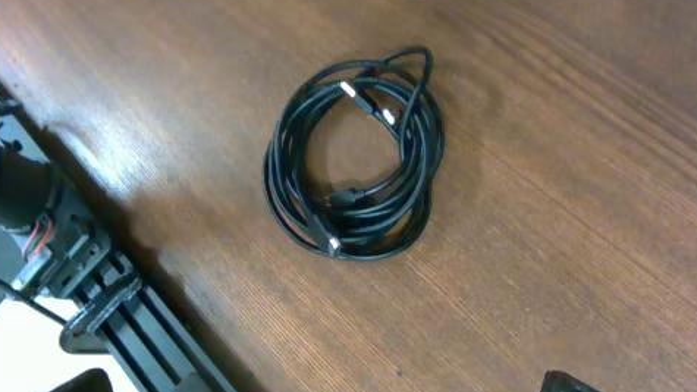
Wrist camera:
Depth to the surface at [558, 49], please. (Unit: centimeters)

38

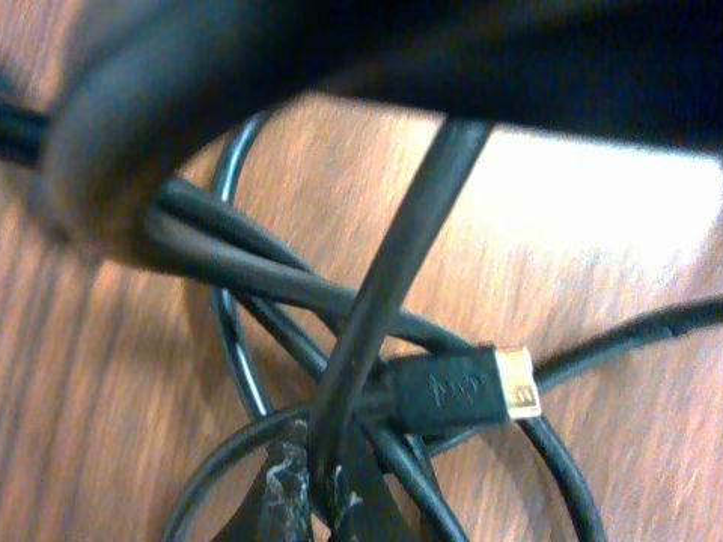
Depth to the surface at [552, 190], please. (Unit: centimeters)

12

